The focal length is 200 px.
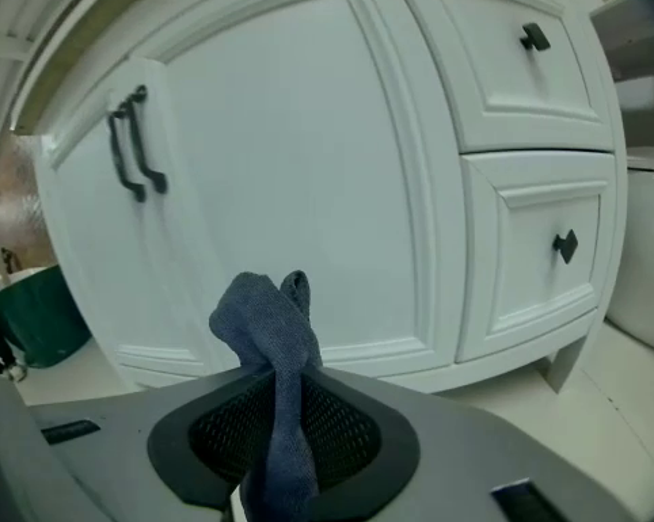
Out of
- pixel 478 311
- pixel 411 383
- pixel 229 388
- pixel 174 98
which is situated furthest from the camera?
pixel 411 383

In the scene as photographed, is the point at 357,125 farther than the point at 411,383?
No

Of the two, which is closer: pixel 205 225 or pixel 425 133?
pixel 425 133

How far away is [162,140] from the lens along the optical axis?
0.145 m

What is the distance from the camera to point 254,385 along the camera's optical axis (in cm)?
7.8

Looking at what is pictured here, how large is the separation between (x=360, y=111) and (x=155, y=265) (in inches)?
10.64

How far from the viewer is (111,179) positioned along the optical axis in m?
0.158

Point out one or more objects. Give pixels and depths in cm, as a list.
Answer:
- cabinet (304, 133): 15.1 cm

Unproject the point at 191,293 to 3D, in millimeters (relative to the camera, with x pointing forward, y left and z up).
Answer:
(204, 156, -39)

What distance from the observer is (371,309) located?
0.670 ft

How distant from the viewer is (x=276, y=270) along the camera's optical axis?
192 millimetres

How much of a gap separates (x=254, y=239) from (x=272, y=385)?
131 millimetres

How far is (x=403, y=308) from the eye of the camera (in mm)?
203

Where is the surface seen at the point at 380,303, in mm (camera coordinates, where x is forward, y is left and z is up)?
(201, -53, -41)

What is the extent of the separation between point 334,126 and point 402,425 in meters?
0.187

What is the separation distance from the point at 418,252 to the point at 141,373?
500 mm

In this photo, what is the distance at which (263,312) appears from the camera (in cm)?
10.4

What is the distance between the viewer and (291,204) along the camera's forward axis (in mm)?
171
